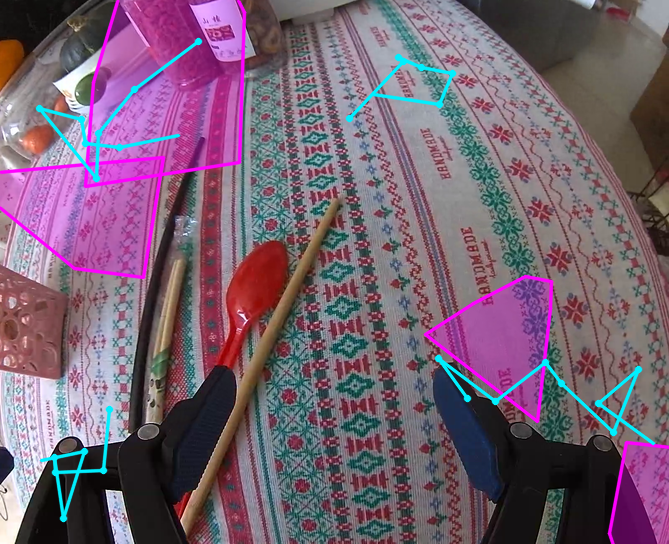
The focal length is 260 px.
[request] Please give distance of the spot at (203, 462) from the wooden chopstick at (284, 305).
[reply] Looks like 8.2 cm.
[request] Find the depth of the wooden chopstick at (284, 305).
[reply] Roughly 14.2 cm.
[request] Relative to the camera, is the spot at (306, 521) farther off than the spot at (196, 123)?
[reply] No.
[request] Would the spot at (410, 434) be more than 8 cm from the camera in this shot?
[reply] Yes.
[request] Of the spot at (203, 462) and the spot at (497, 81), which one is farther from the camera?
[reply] That would be the spot at (497, 81).
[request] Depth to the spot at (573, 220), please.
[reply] The spot at (573, 220) sits about 13.5 cm away.
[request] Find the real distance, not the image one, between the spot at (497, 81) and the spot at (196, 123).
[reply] 23.3 cm
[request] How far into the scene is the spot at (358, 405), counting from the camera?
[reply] 12.8 cm from the camera.
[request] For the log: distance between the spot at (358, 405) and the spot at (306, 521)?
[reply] That's roughly 6.5 cm.
